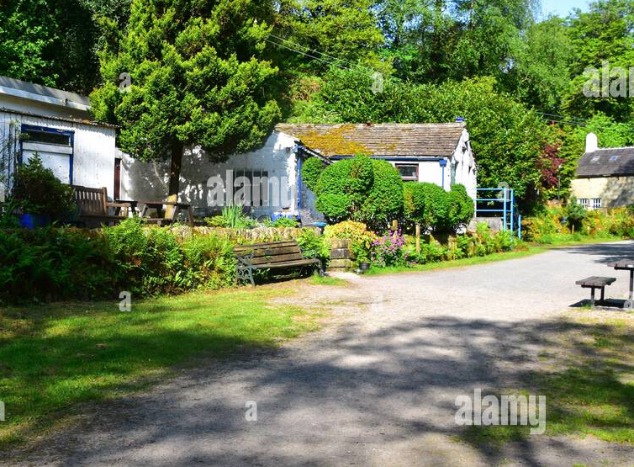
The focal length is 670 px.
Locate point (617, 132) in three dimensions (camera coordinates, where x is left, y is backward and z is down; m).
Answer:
(-30.09, -70.76, -10.18)

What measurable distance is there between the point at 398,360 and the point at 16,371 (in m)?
4.91

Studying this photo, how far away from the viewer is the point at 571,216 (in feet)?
157

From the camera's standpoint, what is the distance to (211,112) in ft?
83.7

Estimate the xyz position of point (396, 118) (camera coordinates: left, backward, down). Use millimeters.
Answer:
(-4713, -40988, -6948)

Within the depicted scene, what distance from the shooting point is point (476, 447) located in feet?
19.1

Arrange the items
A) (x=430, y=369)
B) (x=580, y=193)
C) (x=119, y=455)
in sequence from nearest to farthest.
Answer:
(x=119, y=455)
(x=430, y=369)
(x=580, y=193)

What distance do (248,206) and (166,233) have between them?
658 inches

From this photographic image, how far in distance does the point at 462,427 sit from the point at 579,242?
37.9 metres

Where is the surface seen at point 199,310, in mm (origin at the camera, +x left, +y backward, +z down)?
(2199, -12347, 1446)

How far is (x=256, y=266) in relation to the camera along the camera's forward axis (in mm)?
16432

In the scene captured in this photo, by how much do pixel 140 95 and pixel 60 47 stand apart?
8.15 metres

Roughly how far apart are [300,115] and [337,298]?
29453 mm

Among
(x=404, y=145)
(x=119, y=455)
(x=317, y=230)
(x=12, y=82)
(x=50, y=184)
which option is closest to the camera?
(x=119, y=455)

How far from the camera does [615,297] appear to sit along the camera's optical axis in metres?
16.0

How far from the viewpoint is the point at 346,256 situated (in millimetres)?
19754

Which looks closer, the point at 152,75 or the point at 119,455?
the point at 119,455

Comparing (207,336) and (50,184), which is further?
(50,184)

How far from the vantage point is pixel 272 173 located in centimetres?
3070

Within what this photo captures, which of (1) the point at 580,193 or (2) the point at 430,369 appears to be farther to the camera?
(1) the point at 580,193

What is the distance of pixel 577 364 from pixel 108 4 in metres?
25.9

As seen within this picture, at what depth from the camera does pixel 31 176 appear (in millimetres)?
15149

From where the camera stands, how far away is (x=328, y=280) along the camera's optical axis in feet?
58.4
